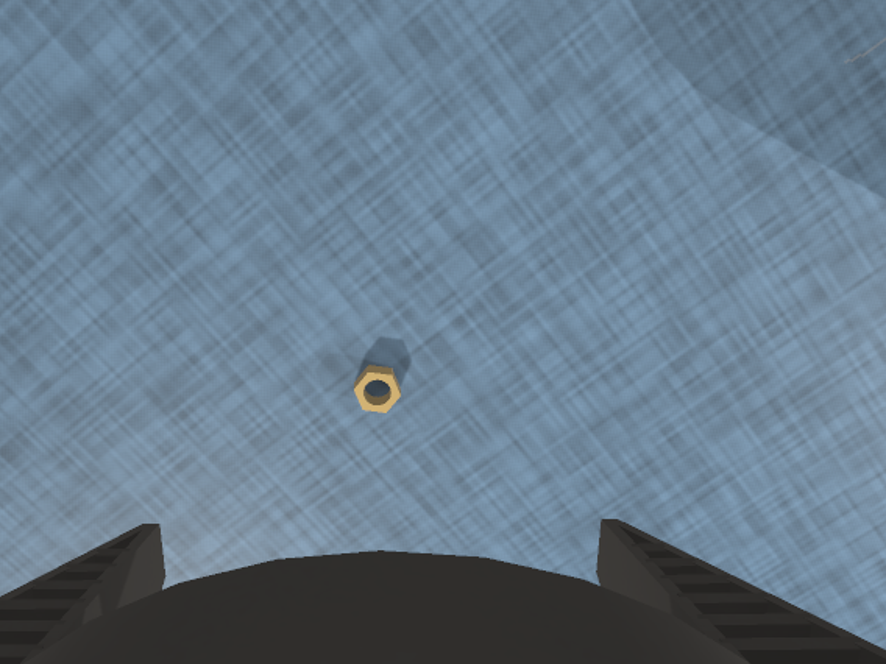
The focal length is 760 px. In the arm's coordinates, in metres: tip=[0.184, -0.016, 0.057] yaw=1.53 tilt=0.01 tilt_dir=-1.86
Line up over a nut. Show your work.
Nut: at (372, 401)
Going straight down, the gripper lands at: (381, 379)
Offset right in the image ≈ -0.002 m
Offset up in the image ≈ -0.004 m
Image right, in the arm's axes = (cos(yaw), sin(yaw)) = (cos(1.53), sin(1.53)) = (0.041, 0.999)
Image up, in the arm's axes = (-sin(yaw), cos(yaw)) = (-0.999, 0.041)
Move = offset right · image right + offset up · image up = -0.002 · (0.041, 0.999) + (-0.004) · (-0.999, 0.041) = (0.004, -0.002) m
New position = tip + move = (0.184, -0.016) + (0.004, -0.002) = (0.188, -0.018) m
Length of the move = √(0.004² + (-0.002)²) = 0.004 m
Lined up to begin with (within 0.02 m)? 0.004 < 0.02, so yes
